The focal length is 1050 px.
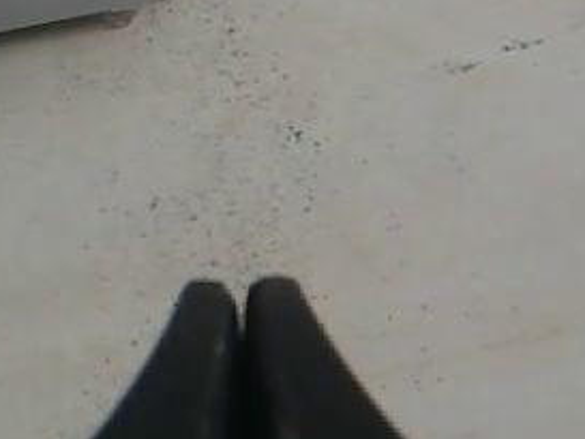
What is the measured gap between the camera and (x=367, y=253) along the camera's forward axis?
237mm

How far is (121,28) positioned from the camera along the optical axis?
0.916 feet

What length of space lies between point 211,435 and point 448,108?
17.6cm

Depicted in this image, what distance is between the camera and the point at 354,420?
9.0 centimetres

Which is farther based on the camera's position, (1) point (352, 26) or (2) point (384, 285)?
(1) point (352, 26)

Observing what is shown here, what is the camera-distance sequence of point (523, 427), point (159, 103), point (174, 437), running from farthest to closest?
point (159, 103), point (523, 427), point (174, 437)

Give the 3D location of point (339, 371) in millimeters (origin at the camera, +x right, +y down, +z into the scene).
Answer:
(4, 13, 98)

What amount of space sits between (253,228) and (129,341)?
0.122 feet

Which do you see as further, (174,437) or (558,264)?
(558,264)

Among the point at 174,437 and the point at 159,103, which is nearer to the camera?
the point at 174,437

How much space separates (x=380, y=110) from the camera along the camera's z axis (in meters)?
0.254

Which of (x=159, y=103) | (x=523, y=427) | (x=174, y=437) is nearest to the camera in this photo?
(x=174, y=437)

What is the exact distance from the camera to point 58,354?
23.6cm

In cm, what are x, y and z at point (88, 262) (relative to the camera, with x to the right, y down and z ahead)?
(-4.7, 1.0, 24.6)

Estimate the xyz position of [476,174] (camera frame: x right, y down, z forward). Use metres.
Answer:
(0.042, -0.010, 0.242)

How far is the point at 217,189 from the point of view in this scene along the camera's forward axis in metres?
0.250

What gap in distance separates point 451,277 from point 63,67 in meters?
0.117

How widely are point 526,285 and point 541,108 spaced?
4.5 centimetres

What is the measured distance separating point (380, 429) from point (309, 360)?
0.012m

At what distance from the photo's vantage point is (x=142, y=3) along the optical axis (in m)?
0.272

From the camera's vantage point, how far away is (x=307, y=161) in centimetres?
25.0

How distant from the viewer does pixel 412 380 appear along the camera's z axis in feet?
0.728

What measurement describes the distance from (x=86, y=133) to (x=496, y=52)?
0.104m
